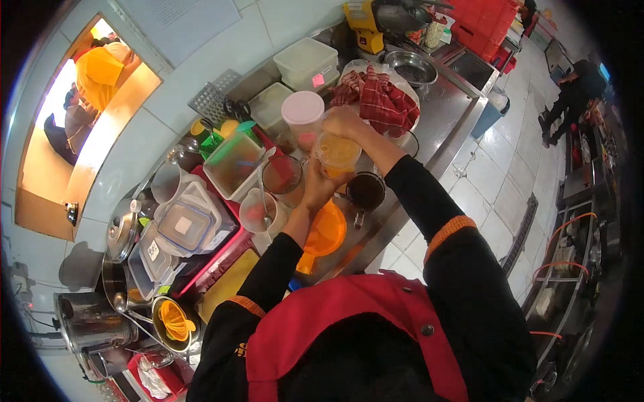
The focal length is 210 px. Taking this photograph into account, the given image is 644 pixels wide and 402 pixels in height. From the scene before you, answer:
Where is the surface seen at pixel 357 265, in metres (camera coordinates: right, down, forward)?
(0.097, 0.156, 0.487)

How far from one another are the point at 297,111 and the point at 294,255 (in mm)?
314

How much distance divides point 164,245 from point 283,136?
441mm

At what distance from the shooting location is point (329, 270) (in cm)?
50.2

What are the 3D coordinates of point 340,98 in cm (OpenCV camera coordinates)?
(6.1, -28.3, 51.2)

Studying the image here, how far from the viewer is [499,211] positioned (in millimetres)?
1230

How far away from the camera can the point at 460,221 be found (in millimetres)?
232

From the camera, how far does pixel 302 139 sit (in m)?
0.552

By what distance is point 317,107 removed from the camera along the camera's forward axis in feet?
1.449

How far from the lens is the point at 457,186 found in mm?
1336

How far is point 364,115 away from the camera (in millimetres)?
483

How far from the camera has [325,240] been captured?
51.2cm

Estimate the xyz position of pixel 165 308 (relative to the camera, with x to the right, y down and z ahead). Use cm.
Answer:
(-49.4, 34.4, 46.6)

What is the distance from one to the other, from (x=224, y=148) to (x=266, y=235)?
0.806 feet

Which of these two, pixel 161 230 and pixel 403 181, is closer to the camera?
pixel 403 181

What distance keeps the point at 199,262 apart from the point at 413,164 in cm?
60.0

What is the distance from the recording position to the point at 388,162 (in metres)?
0.323

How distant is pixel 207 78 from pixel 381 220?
64.3cm

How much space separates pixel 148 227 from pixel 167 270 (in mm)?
136
